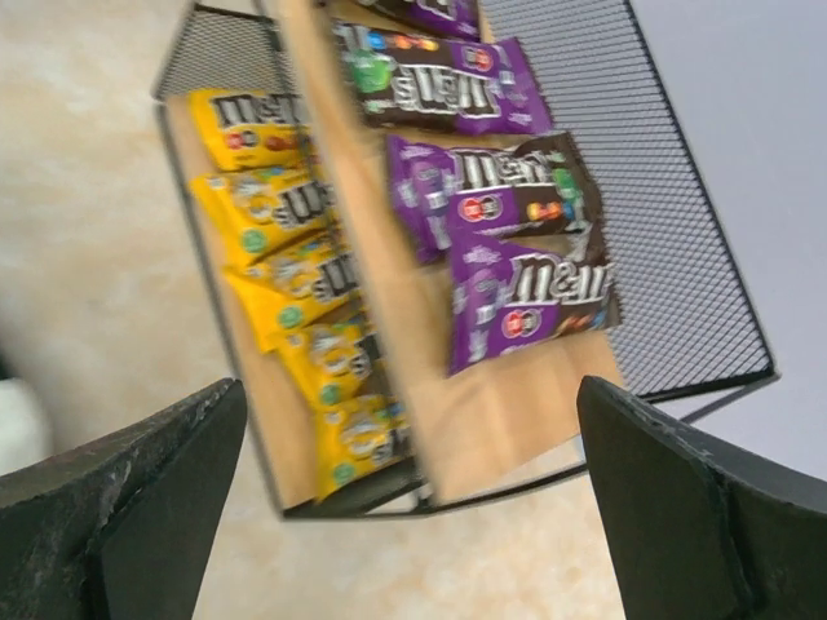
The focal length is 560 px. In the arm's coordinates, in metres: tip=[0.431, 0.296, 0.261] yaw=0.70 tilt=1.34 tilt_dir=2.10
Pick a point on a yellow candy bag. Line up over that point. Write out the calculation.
Yellow candy bag: pixel (246, 119)
Spot straight below the gripper: (177, 483)
Offset right in the image ≈ -0.008 m, ignoring height (the point only appears right of the landing spot because of the viewpoint)
Offset up in the image ≈ 0.238 m
Image right, in the arm's axes = (cos(yaw), sin(yaw)) = (cos(0.70), sin(0.70)) = (0.765, 0.644)
Image up, in the arm's axes = (-sin(yaw), cos(yaw)) = (-0.644, 0.765)
Move = offset right × image right + offset up × image up = -0.008 × (0.765, 0.644) + 0.238 × (-0.644, 0.765) = (-0.159, 0.177) m
Goal = tip + move = (0.431, 0.296) + (-0.159, 0.177) = (0.272, 0.473) m
Distance to move = √((-0.159)² + 0.177²) = 0.238 m
Lined up before moving (within 0.02 m)? 0.238 ≥ 0.02, so no
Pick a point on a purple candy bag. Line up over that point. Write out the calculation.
Purple candy bag: pixel (443, 84)
Spot straight below the gripper: (177, 483)
Offset right in the image ≈ 0.048 m
Offset up in the image ≈ 0.177 m
Image right, in the arm's axes = (cos(yaw), sin(yaw)) = (cos(0.70), sin(0.70)) = (0.765, 0.644)
Image up, in the arm's axes = (-sin(yaw), cos(yaw)) = (-0.644, 0.765)
Move = offset right × image right + offset up × image up = 0.048 × (0.765, 0.644) + 0.177 × (-0.644, 0.765) = (-0.077, 0.166) m
Goal = tip + move = (0.431, 0.296) + (-0.077, 0.166) = (0.354, 0.462) m
Distance to move = √((-0.077)² + 0.166²) = 0.183 m
Lined up before moving (within 0.02 m)? 0.183 ≥ 0.02, so no
